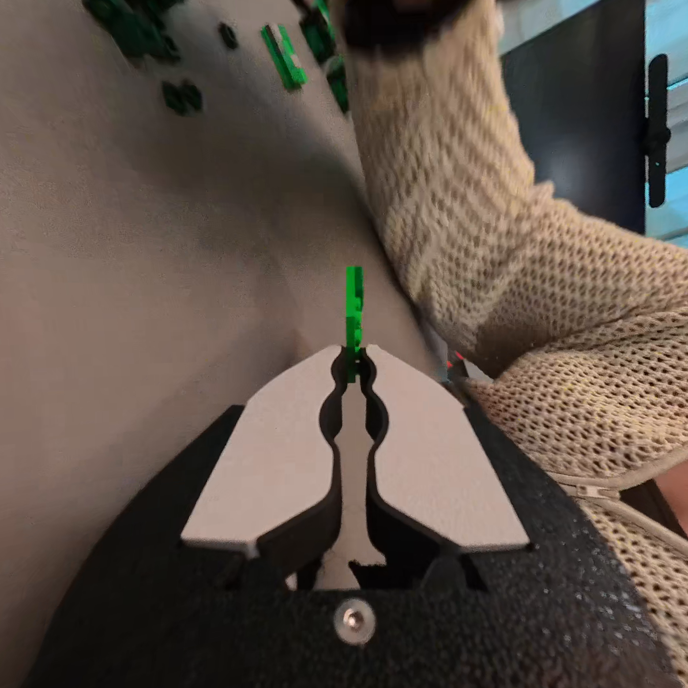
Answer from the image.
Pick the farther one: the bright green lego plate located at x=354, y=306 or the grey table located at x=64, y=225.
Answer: the bright green lego plate
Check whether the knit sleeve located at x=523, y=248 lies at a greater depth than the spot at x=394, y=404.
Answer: yes
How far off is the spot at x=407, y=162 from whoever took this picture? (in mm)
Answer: 272 millimeters
